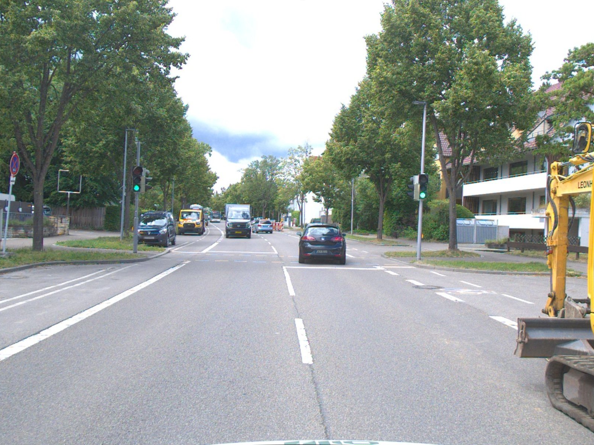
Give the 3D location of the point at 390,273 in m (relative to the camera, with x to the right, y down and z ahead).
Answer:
(2.91, 1.50, 18.60)

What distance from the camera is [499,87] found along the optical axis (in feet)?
81.8

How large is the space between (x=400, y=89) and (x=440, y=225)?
58.4ft

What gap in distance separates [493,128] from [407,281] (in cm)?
1373

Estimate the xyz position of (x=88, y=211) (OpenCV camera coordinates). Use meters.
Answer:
(-17.65, -0.85, 50.89)

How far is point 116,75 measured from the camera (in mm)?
20819

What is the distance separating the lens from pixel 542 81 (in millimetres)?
24599

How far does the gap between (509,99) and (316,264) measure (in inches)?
517

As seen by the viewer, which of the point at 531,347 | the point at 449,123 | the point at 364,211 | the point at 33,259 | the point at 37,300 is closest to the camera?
the point at 531,347

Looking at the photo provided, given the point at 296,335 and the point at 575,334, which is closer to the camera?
the point at 575,334

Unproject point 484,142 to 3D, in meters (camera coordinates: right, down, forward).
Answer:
(9.07, -3.70, 28.95)

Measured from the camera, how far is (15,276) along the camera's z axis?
15340 mm

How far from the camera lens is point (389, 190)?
4458 cm

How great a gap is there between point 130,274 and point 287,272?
179 inches

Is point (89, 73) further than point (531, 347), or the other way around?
point (89, 73)

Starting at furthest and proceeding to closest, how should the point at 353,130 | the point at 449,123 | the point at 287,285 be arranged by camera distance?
the point at 353,130
the point at 449,123
the point at 287,285

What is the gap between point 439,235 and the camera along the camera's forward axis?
4158 centimetres

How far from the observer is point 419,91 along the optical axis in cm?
2734

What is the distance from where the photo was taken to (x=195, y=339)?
7.75 m

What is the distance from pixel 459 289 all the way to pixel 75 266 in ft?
37.1

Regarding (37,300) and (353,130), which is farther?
(353,130)

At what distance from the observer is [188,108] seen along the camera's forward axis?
117 feet

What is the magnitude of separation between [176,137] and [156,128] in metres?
1.87
